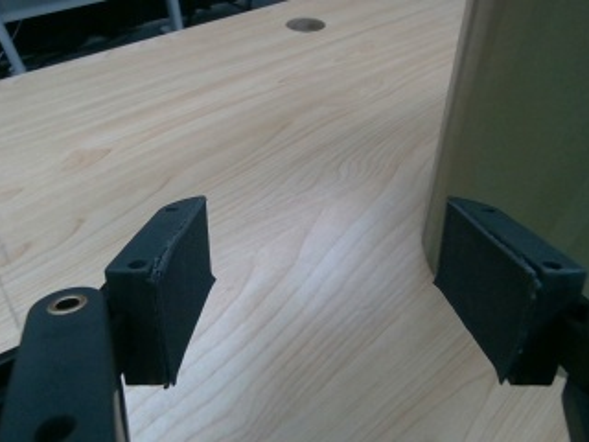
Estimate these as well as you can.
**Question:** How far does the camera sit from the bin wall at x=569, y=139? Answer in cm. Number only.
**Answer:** 12.9

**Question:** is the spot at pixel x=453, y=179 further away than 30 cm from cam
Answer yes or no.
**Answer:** No.

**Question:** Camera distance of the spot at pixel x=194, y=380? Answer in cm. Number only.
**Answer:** 18.6

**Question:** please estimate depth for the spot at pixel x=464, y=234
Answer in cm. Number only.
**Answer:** 9.6

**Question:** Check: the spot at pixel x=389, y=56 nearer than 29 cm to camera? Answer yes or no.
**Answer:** No.

